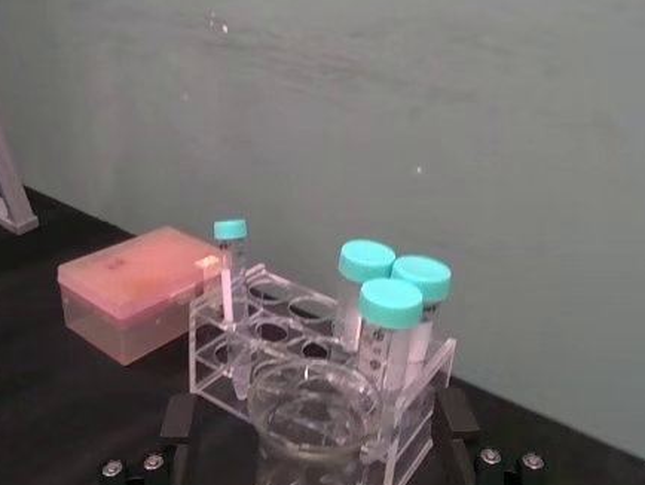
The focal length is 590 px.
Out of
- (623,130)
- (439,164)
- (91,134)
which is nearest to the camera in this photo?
(623,130)

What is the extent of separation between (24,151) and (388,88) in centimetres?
91.9

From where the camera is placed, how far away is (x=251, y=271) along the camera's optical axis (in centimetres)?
43.6

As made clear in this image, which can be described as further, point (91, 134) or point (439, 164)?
point (91, 134)

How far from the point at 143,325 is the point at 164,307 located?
0.82 inches

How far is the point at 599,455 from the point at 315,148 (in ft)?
1.728

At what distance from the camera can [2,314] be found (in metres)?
0.483

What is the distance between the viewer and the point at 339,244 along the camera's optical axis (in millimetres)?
850

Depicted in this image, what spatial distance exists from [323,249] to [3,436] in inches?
21.76

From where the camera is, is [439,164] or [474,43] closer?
[474,43]

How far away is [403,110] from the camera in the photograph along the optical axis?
724 mm

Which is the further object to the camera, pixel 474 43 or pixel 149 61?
pixel 149 61

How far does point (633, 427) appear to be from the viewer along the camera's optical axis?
2.328 ft

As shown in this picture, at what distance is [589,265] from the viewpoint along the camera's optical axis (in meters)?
0.671

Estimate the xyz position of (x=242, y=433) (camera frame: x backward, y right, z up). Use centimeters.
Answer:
(-39.4, -5.3, -12.6)

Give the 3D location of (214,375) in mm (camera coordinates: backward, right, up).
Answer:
(-428, -79, -96)

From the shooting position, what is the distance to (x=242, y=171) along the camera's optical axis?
90.4 cm

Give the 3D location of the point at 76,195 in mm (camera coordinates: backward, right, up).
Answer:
(-1193, -519, 98)

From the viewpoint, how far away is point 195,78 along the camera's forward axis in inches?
35.17

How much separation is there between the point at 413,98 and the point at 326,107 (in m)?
0.128

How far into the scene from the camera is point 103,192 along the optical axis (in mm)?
1136

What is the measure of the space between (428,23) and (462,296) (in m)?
0.341

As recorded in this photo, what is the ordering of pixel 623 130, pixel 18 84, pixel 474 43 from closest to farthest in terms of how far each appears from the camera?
pixel 623 130 < pixel 474 43 < pixel 18 84
